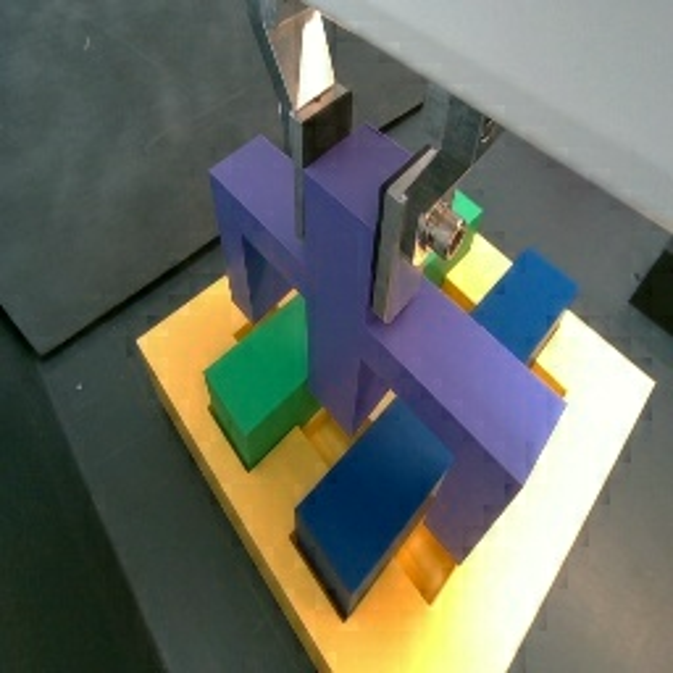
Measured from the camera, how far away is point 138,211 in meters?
0.328

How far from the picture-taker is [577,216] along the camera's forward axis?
1.357 ft

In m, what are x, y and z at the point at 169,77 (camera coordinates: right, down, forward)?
(-0.130, -0.161, 0.335)

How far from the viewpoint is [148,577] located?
23.8 cm

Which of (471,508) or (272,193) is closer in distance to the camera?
(471,508)

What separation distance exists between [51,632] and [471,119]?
0.201 meters

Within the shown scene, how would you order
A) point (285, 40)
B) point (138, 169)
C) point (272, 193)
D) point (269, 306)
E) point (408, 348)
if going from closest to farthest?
point (285, 40), point (408, 348), point (272, 193), point (269, 306), point (138, 169)

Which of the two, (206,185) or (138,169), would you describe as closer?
(138,169)

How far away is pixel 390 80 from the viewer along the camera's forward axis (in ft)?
1.511

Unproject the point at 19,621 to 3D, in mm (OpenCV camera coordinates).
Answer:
(-113, 77, 149)

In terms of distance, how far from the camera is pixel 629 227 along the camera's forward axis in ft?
1.341

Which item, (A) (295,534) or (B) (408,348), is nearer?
(B) (408,348)

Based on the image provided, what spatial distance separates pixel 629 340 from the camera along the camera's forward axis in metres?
0.339

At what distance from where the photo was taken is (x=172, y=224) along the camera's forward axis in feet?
1.125

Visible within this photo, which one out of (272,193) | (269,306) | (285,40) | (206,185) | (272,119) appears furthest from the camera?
(272,119)

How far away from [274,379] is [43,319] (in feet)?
0.668

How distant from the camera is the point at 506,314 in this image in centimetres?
23.8

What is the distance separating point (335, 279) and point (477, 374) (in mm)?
54

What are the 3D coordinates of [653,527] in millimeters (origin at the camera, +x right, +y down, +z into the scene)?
(211, 92, 265)

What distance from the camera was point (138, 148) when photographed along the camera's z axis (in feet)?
1.066

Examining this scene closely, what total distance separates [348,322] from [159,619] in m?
0.176

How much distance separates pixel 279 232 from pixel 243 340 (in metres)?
0.066

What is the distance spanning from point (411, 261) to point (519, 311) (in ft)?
0.476
